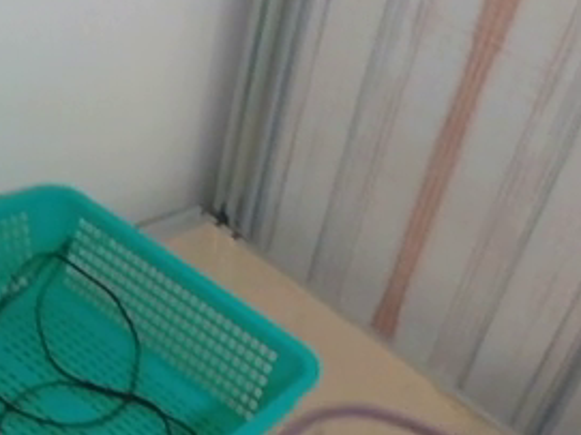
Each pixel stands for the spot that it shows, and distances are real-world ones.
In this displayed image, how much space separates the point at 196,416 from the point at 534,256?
376mm

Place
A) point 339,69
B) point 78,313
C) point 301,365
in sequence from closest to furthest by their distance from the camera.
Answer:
point 301,365
point 78,313
point 339,69

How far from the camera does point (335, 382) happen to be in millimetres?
857

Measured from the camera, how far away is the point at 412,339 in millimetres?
986

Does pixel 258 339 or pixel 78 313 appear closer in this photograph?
pixel 258 339

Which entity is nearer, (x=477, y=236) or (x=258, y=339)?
(x=258, y=339)

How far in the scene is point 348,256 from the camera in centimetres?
101.6

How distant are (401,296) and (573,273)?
0.731 feet

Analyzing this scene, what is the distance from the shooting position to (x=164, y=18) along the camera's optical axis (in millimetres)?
940

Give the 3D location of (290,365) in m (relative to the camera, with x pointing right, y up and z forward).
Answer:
(0.002, -0.130, 0.731)

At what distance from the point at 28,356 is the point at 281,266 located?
0.381m

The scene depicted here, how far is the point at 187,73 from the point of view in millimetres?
1016

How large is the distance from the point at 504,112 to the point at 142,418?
17.88 inches

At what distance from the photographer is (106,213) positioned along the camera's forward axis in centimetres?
83.5

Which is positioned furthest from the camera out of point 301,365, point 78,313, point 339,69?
point 339,69

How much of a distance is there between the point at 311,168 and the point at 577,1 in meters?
0.381

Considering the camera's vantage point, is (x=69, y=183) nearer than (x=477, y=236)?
No

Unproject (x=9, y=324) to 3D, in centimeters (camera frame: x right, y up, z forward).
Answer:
(-26.3, -10.3, 82.5)

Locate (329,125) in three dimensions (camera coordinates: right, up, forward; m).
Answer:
(0.047, 0.105, 0.977)

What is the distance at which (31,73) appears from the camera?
850 millimetres

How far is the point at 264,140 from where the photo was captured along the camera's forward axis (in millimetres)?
1047

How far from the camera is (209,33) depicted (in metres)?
1.009

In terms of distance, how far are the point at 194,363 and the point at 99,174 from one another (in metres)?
0.298
